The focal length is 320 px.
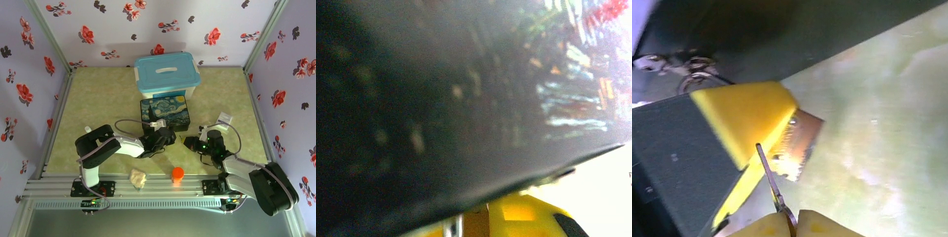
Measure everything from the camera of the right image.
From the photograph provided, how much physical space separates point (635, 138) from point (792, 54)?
0.254 ft

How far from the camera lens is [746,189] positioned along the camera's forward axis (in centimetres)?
14.5

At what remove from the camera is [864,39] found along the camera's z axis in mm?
139

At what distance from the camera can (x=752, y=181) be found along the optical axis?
144 millimetres

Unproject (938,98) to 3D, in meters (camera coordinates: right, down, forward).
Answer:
(0.052, -0.007, 0.111)

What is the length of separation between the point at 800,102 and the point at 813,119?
0.154 feet

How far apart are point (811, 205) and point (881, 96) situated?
0.071 m

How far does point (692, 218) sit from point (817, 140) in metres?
0.075

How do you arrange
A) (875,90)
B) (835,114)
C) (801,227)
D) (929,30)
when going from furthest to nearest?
(835,114), (875,90), (929,30), (801,227)

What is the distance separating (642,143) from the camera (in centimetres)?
12.1

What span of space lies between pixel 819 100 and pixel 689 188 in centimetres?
8.1

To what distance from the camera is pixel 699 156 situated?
0.117 m

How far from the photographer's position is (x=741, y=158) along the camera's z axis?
0.114m

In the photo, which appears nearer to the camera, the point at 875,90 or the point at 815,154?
the point at 875,90

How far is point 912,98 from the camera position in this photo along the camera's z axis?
0.120m

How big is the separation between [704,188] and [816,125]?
0.052 meters

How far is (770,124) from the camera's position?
125mm

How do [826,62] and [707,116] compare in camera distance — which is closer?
[707,116]

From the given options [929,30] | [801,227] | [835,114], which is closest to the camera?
[801,227]

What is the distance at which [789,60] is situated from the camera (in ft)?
0.523

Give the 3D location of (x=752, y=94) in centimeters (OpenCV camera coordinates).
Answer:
(-1.5, -1.0, 12.7)

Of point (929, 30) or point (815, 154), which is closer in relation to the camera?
point (929, 30)

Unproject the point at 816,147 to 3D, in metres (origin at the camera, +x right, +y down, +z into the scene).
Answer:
(0.014, 0.015, 0.168)
